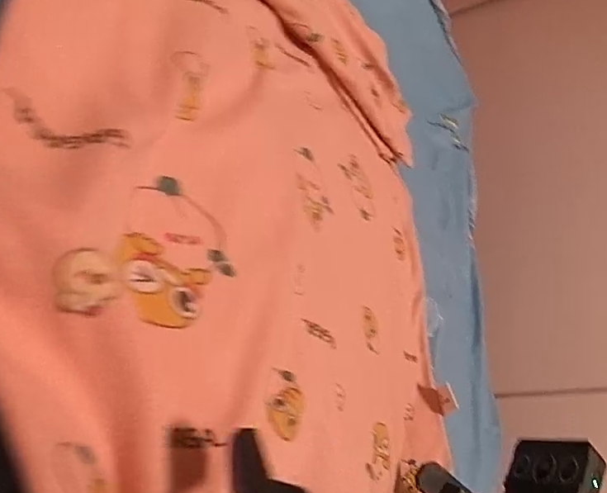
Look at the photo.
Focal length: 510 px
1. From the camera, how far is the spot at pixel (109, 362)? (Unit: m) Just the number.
0.102
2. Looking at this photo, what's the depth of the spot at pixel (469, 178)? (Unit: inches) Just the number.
33.4
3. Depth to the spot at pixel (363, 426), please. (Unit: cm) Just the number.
23.9
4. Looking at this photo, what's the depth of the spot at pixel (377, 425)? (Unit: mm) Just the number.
260
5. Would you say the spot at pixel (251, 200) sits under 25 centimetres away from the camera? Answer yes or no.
Yes
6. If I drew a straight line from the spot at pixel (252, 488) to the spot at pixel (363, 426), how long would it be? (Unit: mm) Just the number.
160
